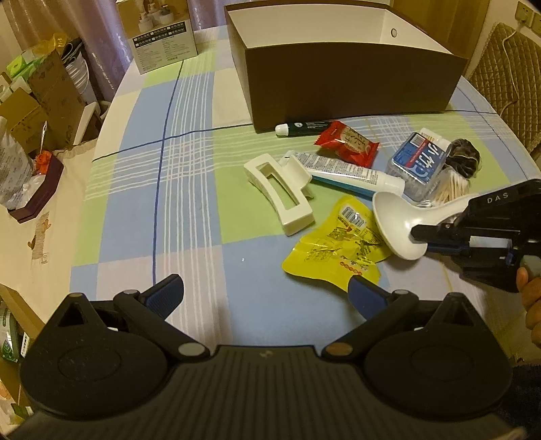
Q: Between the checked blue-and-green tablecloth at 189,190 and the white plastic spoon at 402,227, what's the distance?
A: 23.2cm
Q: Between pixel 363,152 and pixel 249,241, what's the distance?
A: 16.2cm
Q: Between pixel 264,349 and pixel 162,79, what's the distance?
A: 50.5cm
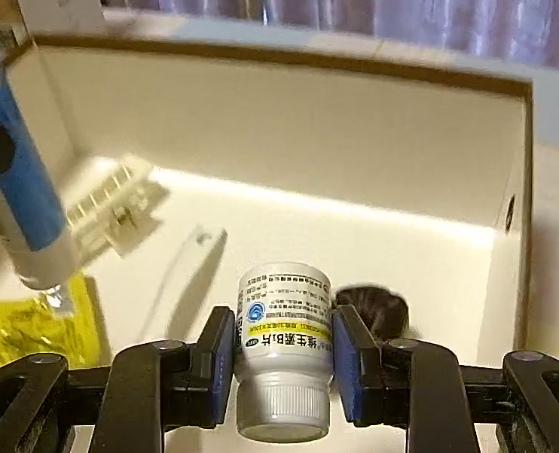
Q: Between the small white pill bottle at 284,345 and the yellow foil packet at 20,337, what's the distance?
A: 24.1cm
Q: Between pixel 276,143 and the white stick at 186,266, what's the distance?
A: 9.8cm
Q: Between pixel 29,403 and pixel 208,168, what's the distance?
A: 33.7cm
